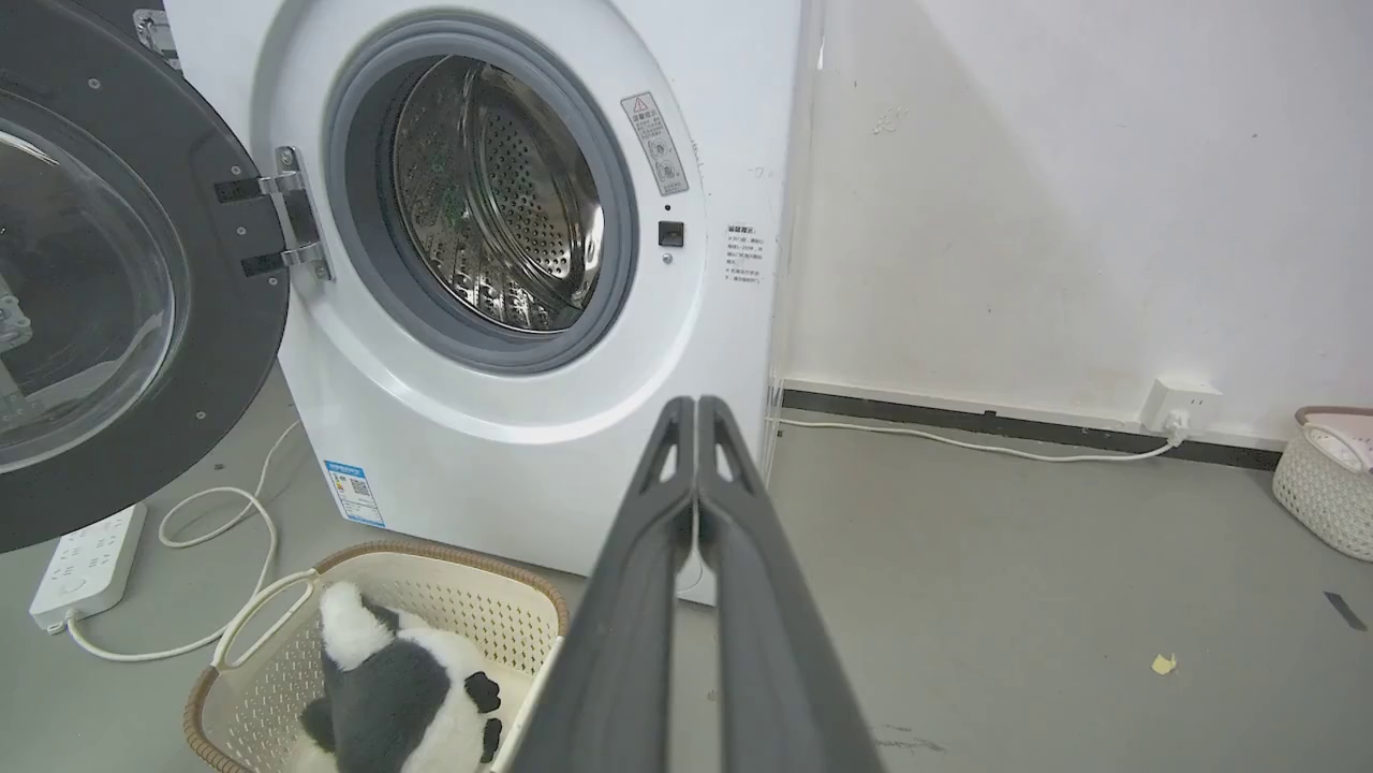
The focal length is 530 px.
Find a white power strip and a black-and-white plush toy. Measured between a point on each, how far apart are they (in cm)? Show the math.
White power strip: at (112, 533), depth ≈ 74.2 cm
Black-and-white plush toy: at (398, 720), depth ≈ 44.3 cm
Gap across the image ≈ 61.6 cm
Depth gap = 74.2 - 44.3 = 29.9 cm
Total distance = √(gap across the image² + depth gap²) = √(61.6² + 29.9²) = 68.5 cm
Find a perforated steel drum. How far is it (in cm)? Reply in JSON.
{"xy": [498, 200], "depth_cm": 79.2}
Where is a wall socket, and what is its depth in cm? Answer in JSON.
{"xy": [1189, 395], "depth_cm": 87.5}
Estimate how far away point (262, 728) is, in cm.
47.5
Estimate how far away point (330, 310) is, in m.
0.604
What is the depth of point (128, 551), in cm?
73.2
